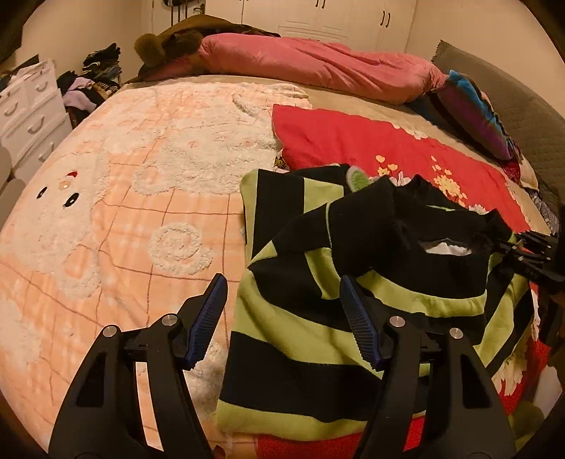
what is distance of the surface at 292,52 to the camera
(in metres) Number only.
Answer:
0.57
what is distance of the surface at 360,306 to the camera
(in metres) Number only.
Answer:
0.08
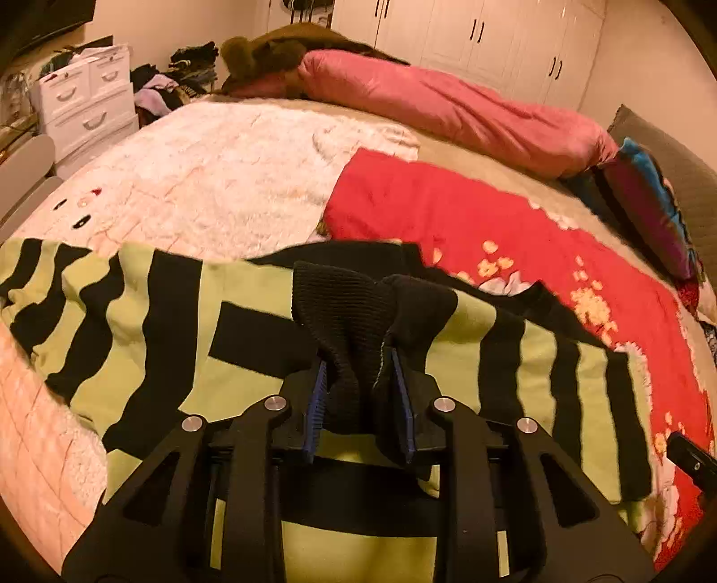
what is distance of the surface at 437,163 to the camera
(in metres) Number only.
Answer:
0.46
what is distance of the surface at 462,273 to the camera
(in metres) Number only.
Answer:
0.25
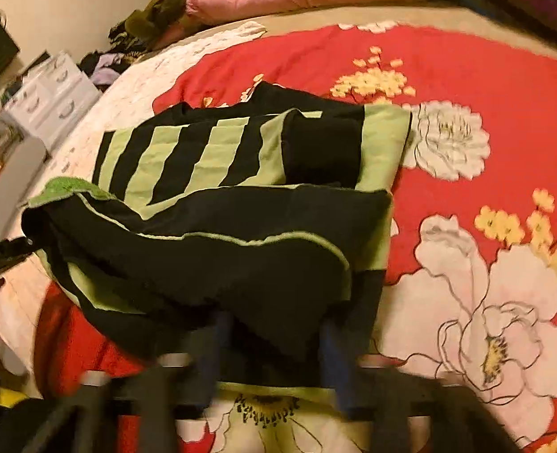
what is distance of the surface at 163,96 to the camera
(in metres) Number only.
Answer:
0.40
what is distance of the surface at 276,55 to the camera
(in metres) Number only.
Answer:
0.38
